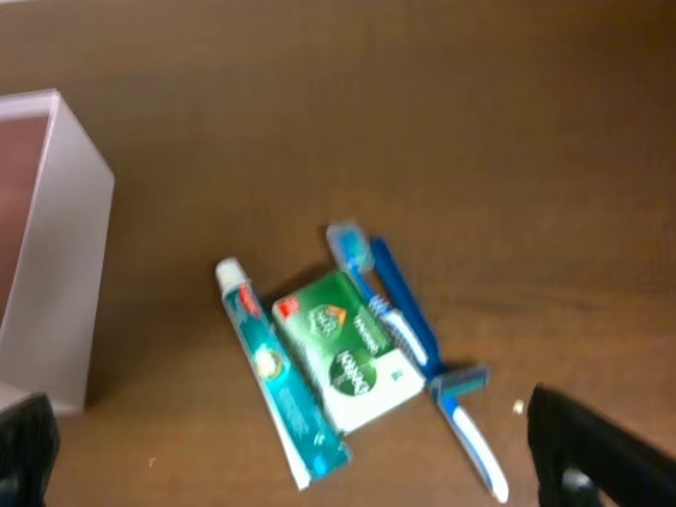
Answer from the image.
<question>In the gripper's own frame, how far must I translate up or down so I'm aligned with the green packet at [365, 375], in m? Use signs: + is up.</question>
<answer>-0.098</answer>
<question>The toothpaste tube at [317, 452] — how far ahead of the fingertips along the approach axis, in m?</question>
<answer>0.116</answer>
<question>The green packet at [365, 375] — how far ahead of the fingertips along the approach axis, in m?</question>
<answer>0.133</answer>
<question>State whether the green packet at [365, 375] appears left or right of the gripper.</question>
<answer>right</answer>
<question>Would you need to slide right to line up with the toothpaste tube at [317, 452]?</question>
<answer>Yep.</answer>
